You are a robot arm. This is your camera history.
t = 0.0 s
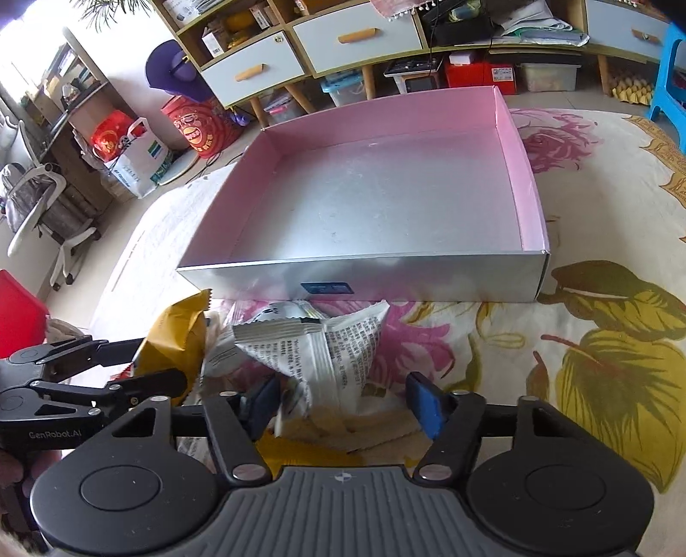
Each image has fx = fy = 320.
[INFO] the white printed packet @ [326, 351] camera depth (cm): 12
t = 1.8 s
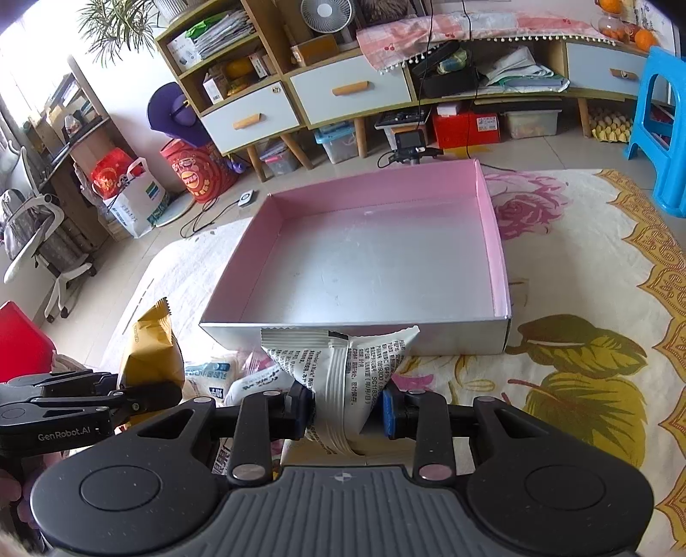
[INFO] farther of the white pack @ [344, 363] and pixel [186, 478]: white pack @ [344, 363]
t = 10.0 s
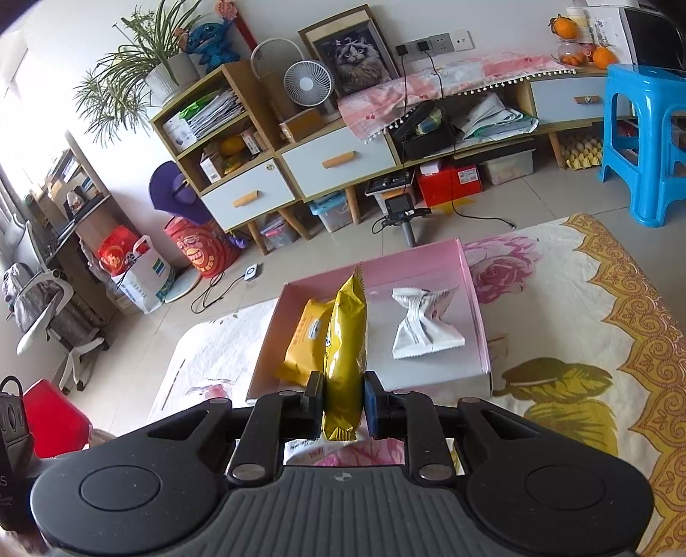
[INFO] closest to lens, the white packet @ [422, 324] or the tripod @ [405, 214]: white packet
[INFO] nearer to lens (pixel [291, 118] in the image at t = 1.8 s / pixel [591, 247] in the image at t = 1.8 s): pixel [591, 247] in the image at t = 1.8 s
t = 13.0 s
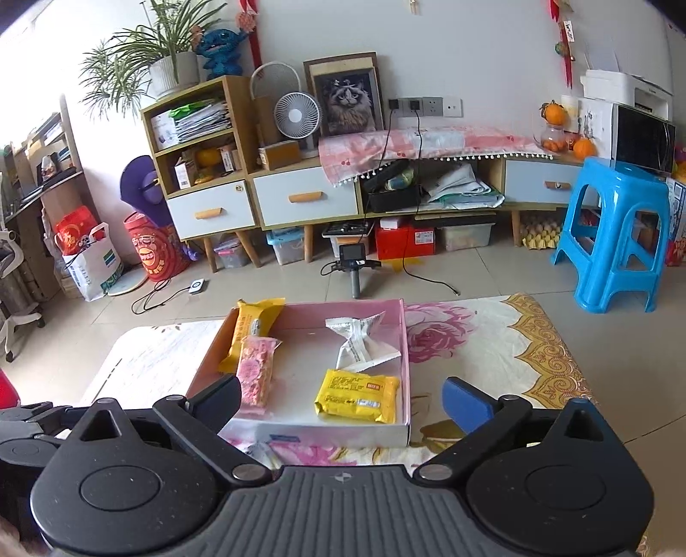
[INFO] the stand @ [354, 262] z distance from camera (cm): 103
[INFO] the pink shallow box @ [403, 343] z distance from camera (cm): 35
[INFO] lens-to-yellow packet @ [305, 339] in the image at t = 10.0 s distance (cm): 36
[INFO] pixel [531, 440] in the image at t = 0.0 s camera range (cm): 6
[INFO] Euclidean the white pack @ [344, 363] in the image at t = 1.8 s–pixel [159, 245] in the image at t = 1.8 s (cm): 153
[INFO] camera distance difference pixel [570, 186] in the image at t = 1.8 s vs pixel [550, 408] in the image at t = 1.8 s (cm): 11
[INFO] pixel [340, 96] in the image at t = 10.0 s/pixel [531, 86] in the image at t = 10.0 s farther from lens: pixel [340, 96] in the image at t = 10.0 s
